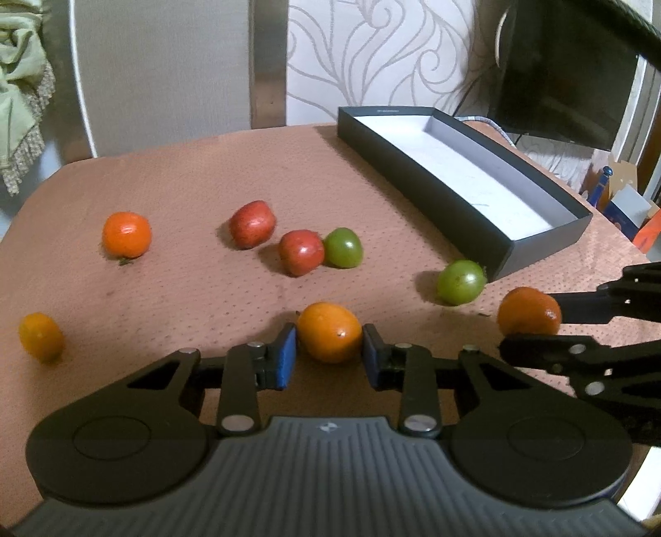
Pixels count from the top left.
For which would a laser rangefinder at the camera measure a shorter light flight time: the red fruit at pixel column 253, row 222 or the orange fruit at pixel column 329, row 331? Answer in JSON. -> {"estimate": "the orange fruit"}
Switching sharp focus from the orange fruit at pixel column 329, row 331 to the red fruit at pixel column 253, row 222, should the focus distance move farther or nearer? Answer in JSON. -> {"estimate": "farther"}
